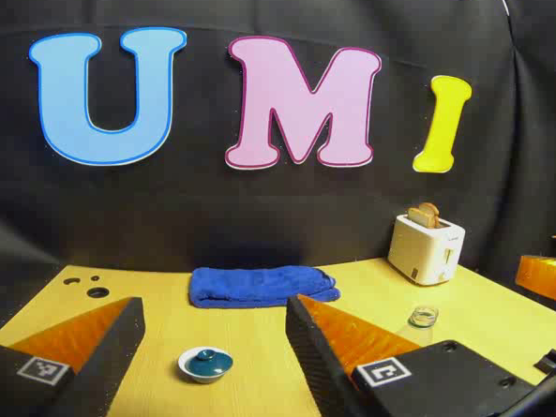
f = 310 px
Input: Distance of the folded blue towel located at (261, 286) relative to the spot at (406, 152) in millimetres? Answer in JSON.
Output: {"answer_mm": 522}
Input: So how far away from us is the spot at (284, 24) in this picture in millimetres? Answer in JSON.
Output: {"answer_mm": 516}
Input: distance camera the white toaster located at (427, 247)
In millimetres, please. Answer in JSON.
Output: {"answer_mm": 692}
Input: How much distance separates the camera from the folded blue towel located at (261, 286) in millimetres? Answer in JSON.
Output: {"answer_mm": 690}
